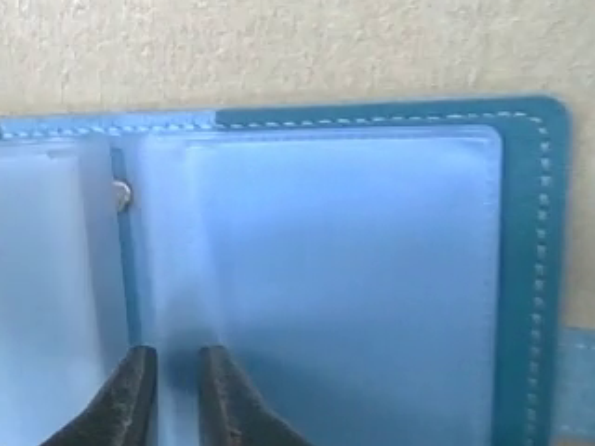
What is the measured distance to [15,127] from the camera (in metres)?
0.149

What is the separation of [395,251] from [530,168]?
0.086ft

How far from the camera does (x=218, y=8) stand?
0.143 m

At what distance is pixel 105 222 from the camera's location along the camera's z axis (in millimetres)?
149

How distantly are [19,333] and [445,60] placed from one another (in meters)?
0.094

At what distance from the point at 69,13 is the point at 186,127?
0.030 metres

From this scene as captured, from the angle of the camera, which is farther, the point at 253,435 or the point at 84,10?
the point at 84,10

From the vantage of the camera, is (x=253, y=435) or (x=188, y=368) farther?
(x=188, y=368)

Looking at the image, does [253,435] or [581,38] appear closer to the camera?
[253,435]

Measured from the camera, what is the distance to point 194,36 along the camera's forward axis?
0.475 feet

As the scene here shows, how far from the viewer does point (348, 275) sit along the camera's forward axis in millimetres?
149

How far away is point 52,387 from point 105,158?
0.048 metres

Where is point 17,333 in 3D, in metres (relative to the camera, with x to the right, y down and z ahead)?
(-0.056, 0.022, 0.154)

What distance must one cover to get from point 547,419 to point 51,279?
96mm

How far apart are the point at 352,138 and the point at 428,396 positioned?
5.0cm

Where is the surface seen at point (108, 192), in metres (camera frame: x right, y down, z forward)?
(-0.035, -0.006, 0.149)

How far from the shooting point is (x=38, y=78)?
0.149 meters

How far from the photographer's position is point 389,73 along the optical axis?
143 mm

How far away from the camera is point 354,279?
0.149 m

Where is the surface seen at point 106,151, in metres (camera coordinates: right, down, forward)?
(-0.035, -0.013, 0.147)

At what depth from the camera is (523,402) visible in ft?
0.497
